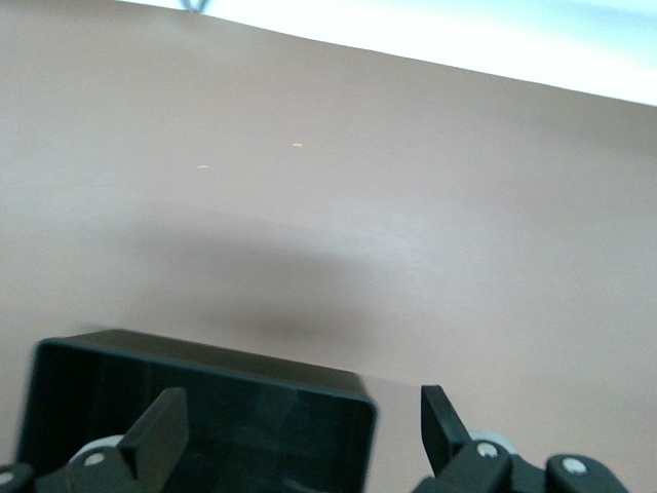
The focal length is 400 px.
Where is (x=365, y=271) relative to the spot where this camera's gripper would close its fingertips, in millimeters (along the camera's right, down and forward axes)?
(51, -33, 292)

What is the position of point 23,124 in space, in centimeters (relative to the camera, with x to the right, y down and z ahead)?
(-37.1, -14.9, 47.4)

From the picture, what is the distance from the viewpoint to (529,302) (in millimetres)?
449

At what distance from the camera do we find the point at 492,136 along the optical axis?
0.46 metres

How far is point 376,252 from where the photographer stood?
17.96 inches

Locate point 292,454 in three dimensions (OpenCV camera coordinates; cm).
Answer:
(-4.4, 23.2, 44.4)

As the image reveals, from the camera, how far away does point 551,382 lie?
0.45 m

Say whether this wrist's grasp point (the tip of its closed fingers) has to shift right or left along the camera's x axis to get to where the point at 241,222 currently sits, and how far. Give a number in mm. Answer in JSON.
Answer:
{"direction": "left", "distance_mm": 93}

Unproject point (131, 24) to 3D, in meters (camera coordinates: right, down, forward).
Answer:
(-0.240, -0.270, 0.474)

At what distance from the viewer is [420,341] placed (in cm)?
45.2

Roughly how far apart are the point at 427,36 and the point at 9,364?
2.055 feet

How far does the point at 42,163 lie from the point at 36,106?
0.230ft

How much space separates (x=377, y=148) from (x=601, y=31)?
28.9cm

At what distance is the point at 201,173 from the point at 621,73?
49.7 cm

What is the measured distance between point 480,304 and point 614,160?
0.22 m

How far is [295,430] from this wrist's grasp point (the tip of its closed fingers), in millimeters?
317

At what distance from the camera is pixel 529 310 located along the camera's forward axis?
44.9 centimetres

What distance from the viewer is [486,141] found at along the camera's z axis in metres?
0.46

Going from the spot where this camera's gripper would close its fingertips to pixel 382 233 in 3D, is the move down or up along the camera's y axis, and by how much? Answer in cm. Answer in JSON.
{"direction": "up", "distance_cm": 7.6}

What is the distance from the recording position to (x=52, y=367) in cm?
37.8

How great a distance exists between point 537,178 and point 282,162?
0.960ft

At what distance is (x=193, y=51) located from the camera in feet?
1.54
